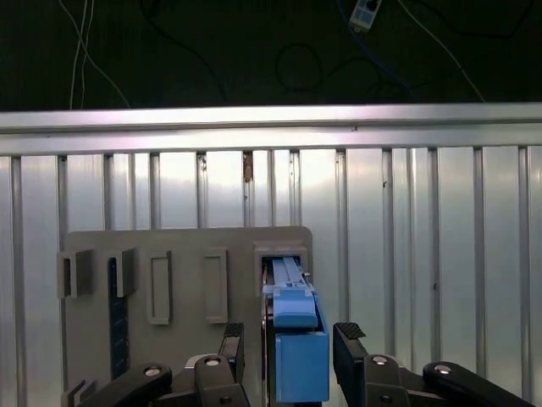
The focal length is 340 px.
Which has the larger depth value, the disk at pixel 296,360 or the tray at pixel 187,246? The tray.
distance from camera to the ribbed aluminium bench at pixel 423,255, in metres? 0.287 m.
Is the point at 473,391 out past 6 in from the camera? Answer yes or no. No.
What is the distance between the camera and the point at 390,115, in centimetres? 28.5 cm.
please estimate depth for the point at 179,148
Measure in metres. 0.286 m.
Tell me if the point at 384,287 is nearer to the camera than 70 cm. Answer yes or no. Yes.
